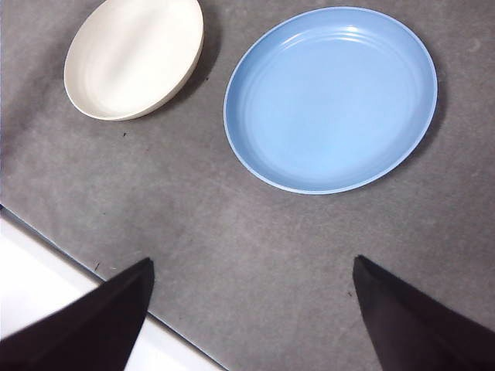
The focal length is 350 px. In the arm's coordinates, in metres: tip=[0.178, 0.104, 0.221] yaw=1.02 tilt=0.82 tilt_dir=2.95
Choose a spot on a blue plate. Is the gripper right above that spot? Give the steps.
Blue plate: at (332, 97)
Going straight down, the gripper lands at: (335, 303)
Gap right in the image ≈ 0.014 m
Gap up in the image ≈ 0.197 m
Image right, in the arm's axes = (cos(yaw), sin(yaw)) = (cos(1.02), sin(1.02)) = (0.523, 0.852)
Image up, in the arm's axes = (-sin(yaw), cos(yaw)) = (-0.852, 0.523)
Move = gap right × image right + gap up × image up = 0.014 × (0.523, 0.852) + 0.197 × (-0.852, 0.523) = (-0.161, 0.115) m
Target = tip + move = (0.178, 0.104) + (-0.161, 0.115) = (0.017, 0.219) m
Distance to move = √((-0.161)² + 0.115²) = 0.198 m
Lined up (within 0.02 m)? 0.198 ≥ 0.02, so no
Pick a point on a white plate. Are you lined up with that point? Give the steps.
White plate: at (133, 58)
Going straight down, the gripper lands at: (335, 303)
Gap right in the image ≈ -0.232 m
Gap up in the image ≈ 0.305 m
Image right, in the arm's axes = (cos(yaw), sin(yaw)) = (cos(1.02), sin(1.02)) = (0.523, 0.852)
Image up, in the arm's axes = (-sin(yaw), cos(yaw)) = (-0.852, 0.523)
Move = gap right × image right + gap up × image up = -0.232 × (0.523, 0.852) + 0.305 × (-0.852, 0.523) = (-0.381, -0.038) m
Target = tip + move = (0.178, 0.104) + (-0.381, -0.038) = (-0.203, 0.066) m
Distance to move = √((-0.381)² + (-0.038)²) = 0.383 m
Lined up (within 0.02 m)? 0.383 ≥ 0.02, so no
